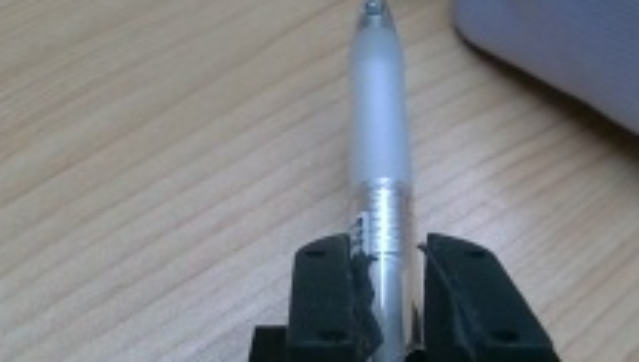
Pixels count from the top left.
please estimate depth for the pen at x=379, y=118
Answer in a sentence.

Relative to the camera, the pen at x=379, y=118 sits at a depth of 12.1 cm.

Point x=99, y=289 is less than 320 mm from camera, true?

yes

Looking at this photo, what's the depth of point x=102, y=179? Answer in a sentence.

Measured from the camera, point x=102, y=179 is 15.0 cm away.

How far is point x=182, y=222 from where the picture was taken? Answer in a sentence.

Measured from the camera, point x=182, y=222 is 14.2 cm away.

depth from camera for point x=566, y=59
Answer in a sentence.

Seen from the camera, point x=566, y=59 lies at a depth of 14.7 cm.

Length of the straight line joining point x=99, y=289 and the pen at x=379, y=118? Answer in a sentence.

The pen at x=379, y=118 lies at a distance from point x=99, y=289 of about 6.5 cm.

